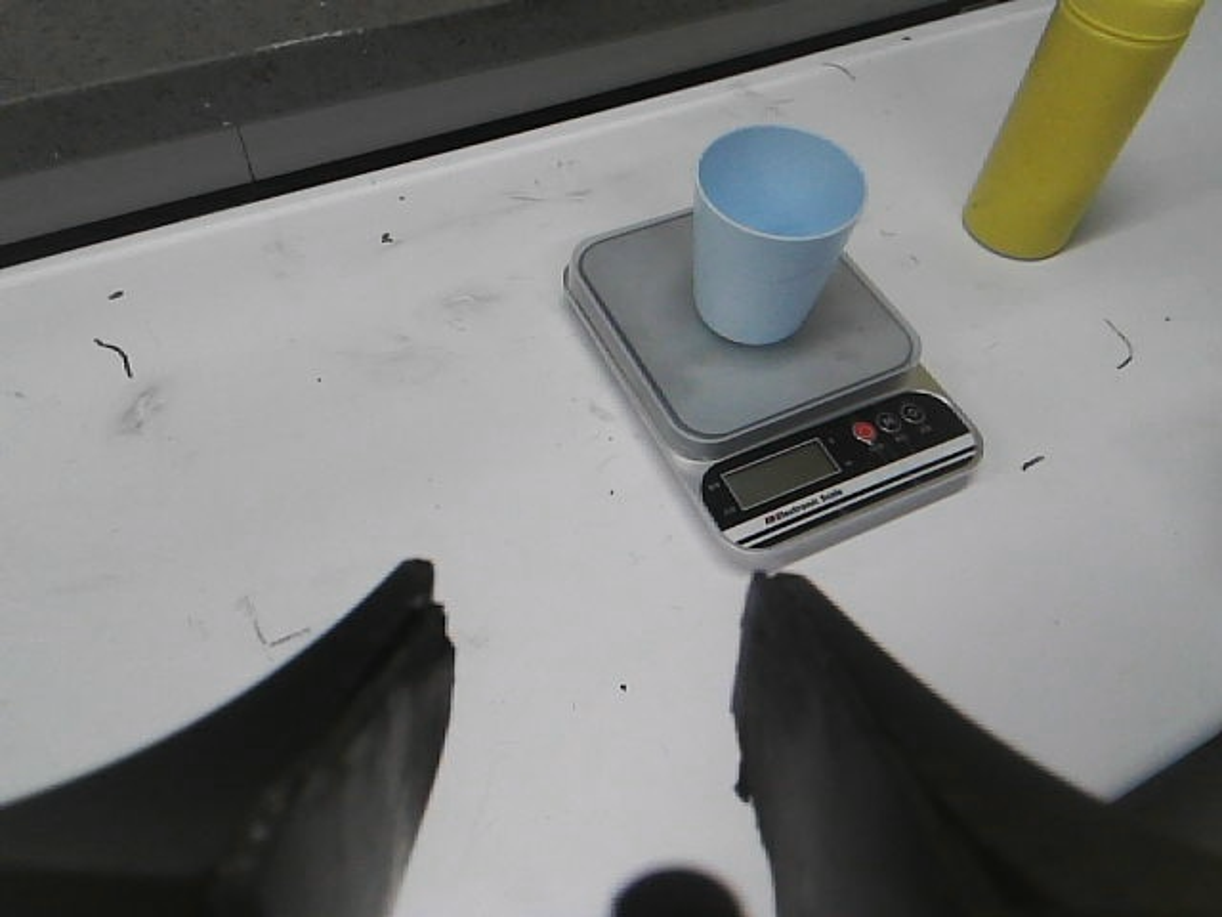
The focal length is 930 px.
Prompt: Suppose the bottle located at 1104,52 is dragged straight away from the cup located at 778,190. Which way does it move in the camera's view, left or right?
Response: right

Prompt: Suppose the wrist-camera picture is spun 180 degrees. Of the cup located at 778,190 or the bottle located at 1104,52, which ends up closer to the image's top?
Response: the cup

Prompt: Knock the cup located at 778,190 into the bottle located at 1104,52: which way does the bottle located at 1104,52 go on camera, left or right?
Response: right

